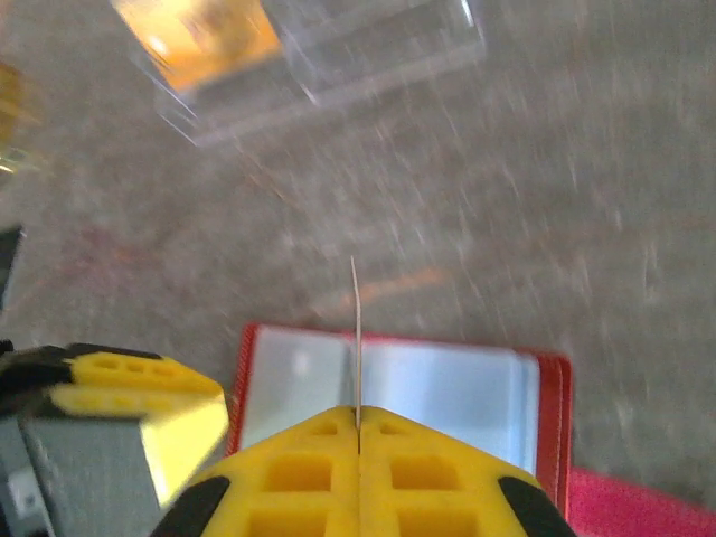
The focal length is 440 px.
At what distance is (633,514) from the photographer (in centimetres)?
14.7

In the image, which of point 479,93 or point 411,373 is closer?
point 411,373

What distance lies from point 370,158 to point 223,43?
0.114 metres

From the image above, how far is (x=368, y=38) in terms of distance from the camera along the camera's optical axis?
0.823 ft

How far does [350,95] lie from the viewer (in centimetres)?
24.8

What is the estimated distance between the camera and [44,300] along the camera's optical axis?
1.115ft

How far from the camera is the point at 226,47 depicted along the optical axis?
254 mm

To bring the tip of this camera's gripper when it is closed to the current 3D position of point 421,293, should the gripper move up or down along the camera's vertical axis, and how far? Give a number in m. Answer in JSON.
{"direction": "up", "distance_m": 0.022}

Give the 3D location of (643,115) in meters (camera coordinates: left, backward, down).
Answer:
(-0.115, -0.177, -0.061)

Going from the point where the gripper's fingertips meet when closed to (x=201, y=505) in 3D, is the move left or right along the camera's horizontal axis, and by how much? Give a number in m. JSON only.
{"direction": "left", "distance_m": 0.022}

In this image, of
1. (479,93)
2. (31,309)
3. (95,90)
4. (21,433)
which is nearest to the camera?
(21,433)

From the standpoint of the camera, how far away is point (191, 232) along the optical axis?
282 millimetres

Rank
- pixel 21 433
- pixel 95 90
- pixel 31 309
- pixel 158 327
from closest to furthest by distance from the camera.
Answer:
pixel 21 433 → pixel 158 327 → pixel 31 309 → pixel 95 90

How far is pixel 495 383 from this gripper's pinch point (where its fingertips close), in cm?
9.7

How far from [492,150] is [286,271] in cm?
12.2

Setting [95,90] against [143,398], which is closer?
[143,398]

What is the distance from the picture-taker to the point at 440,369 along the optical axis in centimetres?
18.4

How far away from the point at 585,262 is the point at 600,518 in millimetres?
93

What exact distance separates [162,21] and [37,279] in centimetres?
23.6

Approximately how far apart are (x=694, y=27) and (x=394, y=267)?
0.158 metres

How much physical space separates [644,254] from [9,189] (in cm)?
50.8

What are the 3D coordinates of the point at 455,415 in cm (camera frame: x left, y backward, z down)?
(-3.7, -17.5, 6.1)

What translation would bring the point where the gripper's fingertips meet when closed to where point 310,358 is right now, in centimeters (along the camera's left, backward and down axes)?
(2.5, -11.8, 1.0)

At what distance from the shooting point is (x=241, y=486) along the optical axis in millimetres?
62

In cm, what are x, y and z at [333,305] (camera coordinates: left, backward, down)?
(1.4, -22.1, 2.1)

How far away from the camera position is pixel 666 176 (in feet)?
0.552

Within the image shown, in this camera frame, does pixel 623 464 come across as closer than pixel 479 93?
Yes
